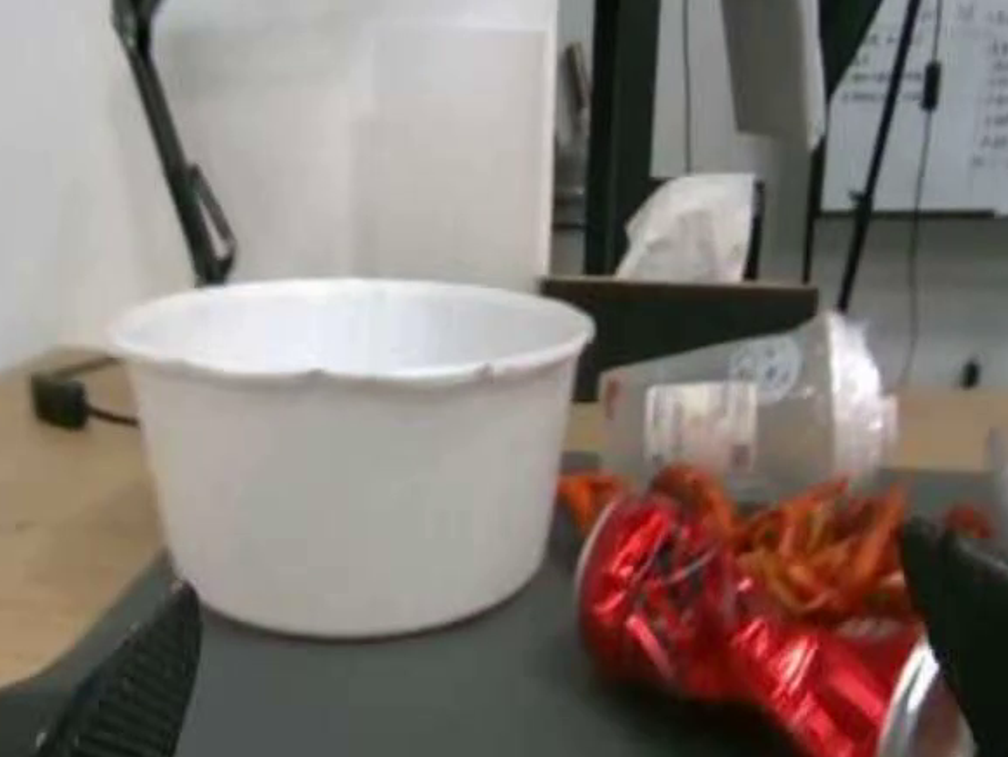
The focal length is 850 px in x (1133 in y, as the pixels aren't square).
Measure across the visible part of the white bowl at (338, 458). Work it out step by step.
True size ≈ 17.9 cm
Edges: (146, 458), (559, 458)
Size in the image = 559 - 146 = 413 px
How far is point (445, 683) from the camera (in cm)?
32.6
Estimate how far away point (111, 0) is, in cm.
70.7
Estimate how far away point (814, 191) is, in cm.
243.1
